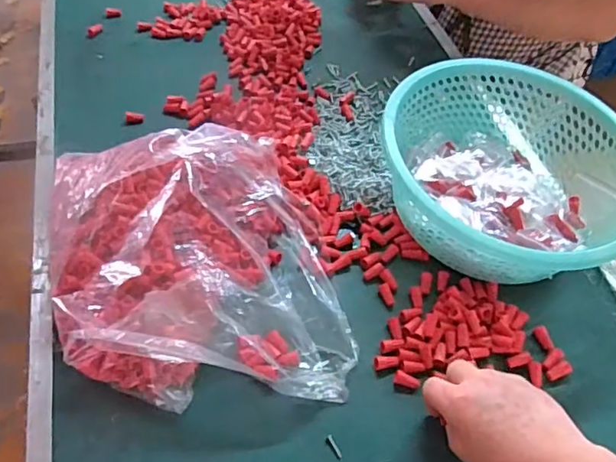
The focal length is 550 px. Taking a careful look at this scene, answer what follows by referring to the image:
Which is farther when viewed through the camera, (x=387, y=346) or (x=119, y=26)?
(x=119, y=26)

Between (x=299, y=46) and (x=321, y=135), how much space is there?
0.631ft

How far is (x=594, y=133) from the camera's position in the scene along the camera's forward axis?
0.623 m

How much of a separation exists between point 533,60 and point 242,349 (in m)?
0.791

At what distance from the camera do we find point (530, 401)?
1.362 feet

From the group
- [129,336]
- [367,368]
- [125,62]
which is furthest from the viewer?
[125,62]

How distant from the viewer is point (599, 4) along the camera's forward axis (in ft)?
2.632

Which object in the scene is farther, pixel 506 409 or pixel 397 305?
pixel 397 305

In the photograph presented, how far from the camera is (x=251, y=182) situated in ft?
1.972

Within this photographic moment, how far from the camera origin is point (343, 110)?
742 mm

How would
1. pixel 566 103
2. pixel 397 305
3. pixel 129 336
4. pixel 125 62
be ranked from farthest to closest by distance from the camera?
pixel 125 62, pixel 566 103, pixel 397 305, pixel 129 336

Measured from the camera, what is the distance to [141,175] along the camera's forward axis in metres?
0.576

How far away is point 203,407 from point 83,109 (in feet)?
1.463

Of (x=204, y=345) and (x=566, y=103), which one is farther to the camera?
(x=566, y=103)

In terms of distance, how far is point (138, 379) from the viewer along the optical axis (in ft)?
1.605

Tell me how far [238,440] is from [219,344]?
86 mm

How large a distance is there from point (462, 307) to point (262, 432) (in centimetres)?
22.7

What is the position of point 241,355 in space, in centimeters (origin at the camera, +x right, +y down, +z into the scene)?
(-6.1, 11.3, 50.6)

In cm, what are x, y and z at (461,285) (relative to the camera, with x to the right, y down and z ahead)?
(15.9, 5.7, 57.9)

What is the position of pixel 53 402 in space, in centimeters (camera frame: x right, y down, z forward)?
(-22.5, 15.2, 49.0)

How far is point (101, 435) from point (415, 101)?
46.2cm

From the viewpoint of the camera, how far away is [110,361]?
0.493 metres

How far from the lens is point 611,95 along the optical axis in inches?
91.79
